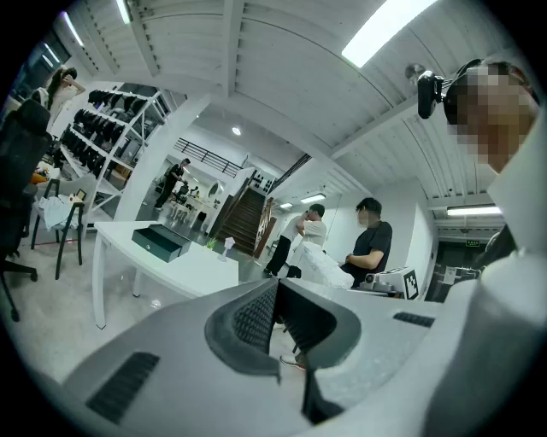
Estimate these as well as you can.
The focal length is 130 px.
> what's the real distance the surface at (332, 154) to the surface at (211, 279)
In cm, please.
229.7 centimeters
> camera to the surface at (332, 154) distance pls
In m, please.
1.923 meters
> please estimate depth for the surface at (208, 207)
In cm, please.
338.4 centimeters
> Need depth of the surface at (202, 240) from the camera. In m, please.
2.751 meters
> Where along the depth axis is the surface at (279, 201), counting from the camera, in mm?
5245 millimeters
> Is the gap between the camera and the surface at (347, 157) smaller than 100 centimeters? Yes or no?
no
